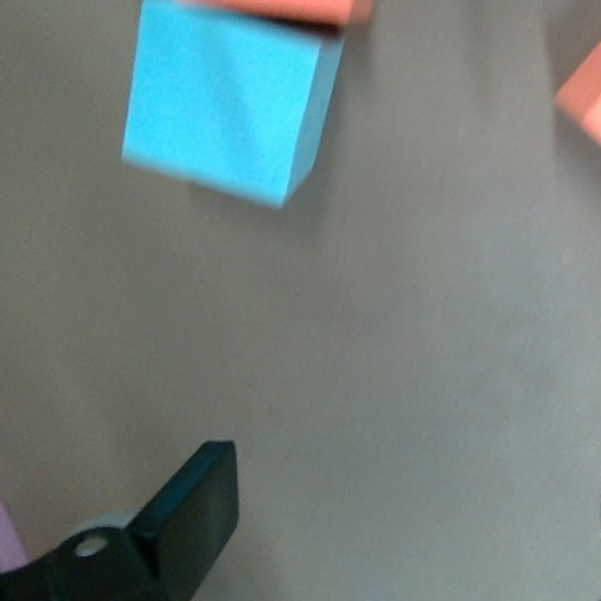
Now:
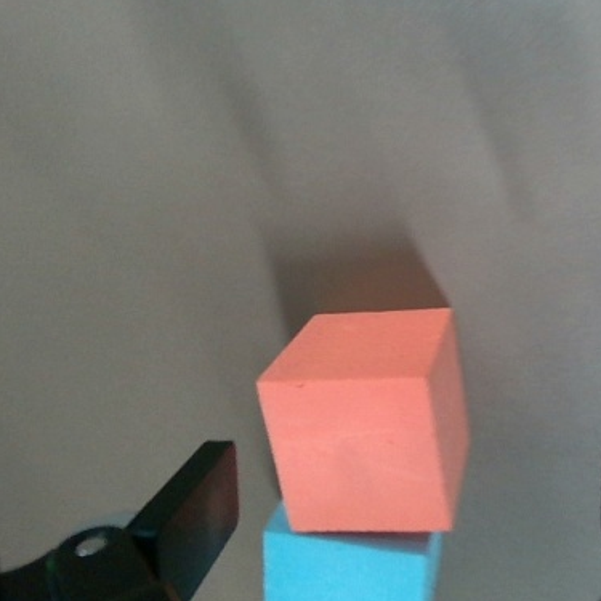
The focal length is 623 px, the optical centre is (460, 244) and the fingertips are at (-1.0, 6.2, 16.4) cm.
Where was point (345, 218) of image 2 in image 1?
out of view
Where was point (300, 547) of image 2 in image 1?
[183, 22]
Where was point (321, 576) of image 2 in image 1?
[200, 60]
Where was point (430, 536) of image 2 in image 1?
[330, 31]
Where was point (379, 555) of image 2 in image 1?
[270, 42]
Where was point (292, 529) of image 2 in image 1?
out of view
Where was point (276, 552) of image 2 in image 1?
[153, 24]
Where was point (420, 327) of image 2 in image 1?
out of view
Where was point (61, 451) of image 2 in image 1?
out of view
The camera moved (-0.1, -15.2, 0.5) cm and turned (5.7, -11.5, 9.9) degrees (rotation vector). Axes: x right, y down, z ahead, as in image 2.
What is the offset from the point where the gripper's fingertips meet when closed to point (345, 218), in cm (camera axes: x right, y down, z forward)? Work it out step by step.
Match in image 1: out of view, so can't triangulate
Depth by eye ≈ 25.2 cm
Right of the camera = (x − centre x) × depth ÷ focal length = (345 − 460) × 25.2 ÷ 623 = -4.7 cm
Down from the camera = (y − centre y) × depth ÷ focal length = (218 − 244) × 25.2 ÷ 623 = -1.1 cm
Offset = (right, down, depth) − fingertips = (-4.7, -1.1, 25.2) − (-1.0, 6.2, 16.4) = (-3.7, -7.3, 8.8) cm
Between the fingers? no
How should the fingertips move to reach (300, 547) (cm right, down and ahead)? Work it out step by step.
Match in image 1: (183, 22)
Lens distortion: small
Without the rotation = (183, 22) rotated by (-5.7, 11.5, -9.9) degrees = (302, 137)
Shift in y = 137 − 547 = -410 px
Pixels from centre = 137 − 244 = -107 px
Depth = (focal length × move down − pixels from centre × move ahead) ÷ shift = (623 × (-15.2) − (-107) × 0.5) ÷ (-410) = (-9469.6 − (-53.5)) ÷ (-410) = -9416.1 ÷ (-410) = 23.0 cm
Right of the camera = (x − centre x) × depth ÷ focal length = (300 − 460) × 23.0 ÷ 623 = -5.9 cm
Down from the camera = (y − centre y) × depth ÷ focal length = (547 − 244) × 23.0 ÷ 623 = 11.2 cm
Offset = (right, down, depth) − fingertips = (-5.9, 11.2, 23.0) − (-1.0, 6.2, 16.4) = (-4.9, 5.0, 6.6) cm
Between the fingers? no
